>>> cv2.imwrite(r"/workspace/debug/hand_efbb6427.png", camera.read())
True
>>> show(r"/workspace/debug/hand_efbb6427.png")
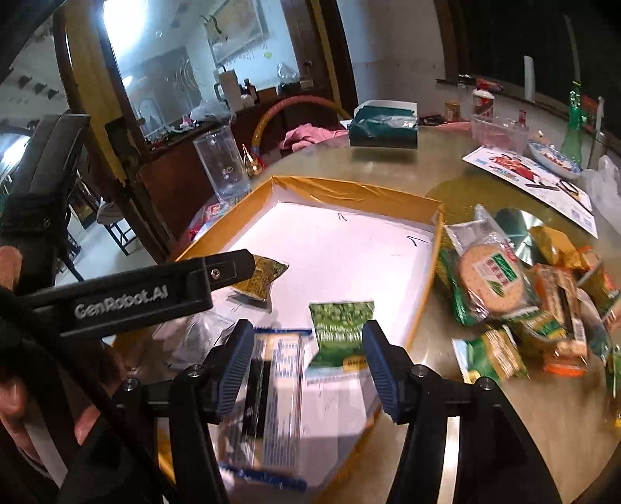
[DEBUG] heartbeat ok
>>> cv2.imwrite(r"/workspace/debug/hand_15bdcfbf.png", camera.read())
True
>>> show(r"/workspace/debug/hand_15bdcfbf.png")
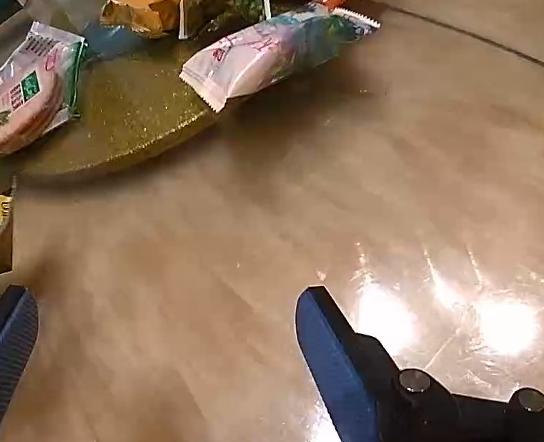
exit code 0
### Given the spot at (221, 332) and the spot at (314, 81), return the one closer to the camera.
the spot at (221, 332)

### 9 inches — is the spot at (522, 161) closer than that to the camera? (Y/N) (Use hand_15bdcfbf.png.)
Y

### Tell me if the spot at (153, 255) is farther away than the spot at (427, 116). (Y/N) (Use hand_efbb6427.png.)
Y

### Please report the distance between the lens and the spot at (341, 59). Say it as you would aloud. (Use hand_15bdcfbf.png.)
nine inches

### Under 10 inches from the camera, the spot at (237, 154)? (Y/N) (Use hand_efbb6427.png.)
N

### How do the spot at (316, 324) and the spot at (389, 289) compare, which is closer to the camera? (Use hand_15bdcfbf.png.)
the spot at (316, 324)

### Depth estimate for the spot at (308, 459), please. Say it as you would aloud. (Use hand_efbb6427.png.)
five inches

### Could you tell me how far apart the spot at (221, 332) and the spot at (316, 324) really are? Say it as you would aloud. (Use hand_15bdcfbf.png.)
three inches

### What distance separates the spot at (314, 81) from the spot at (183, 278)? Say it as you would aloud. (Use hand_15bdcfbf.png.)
five inches

